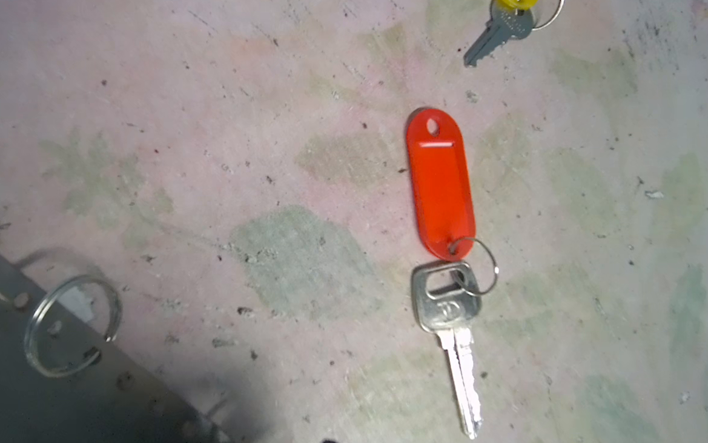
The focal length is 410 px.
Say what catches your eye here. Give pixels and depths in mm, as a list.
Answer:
- red-tagged key [441,187]: 145 mm

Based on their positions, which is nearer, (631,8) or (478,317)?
(478,317)

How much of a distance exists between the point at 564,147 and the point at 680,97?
8.1 cm

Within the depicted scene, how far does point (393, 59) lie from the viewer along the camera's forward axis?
0.15m

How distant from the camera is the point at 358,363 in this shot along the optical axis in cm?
12.6

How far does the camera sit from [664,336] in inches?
7.70

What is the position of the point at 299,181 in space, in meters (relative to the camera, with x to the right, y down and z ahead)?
(-0.018, -0.011, 0.123)

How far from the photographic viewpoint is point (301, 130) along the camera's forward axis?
12.5 cm

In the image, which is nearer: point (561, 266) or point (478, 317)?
point (478, 317)

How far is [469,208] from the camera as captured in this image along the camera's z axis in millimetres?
150

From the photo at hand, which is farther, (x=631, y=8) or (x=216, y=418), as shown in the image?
(x=631, y=8)

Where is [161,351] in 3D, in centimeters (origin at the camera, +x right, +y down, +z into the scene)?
(-5.0, 3.2, 9.8)

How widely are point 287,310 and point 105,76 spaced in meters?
0.08

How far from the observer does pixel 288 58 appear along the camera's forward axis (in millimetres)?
126

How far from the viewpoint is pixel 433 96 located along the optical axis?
0.500ft

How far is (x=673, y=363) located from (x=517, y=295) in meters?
0.09

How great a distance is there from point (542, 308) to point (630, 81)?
10.9 centimetres

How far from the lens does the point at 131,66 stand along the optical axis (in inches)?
4.04
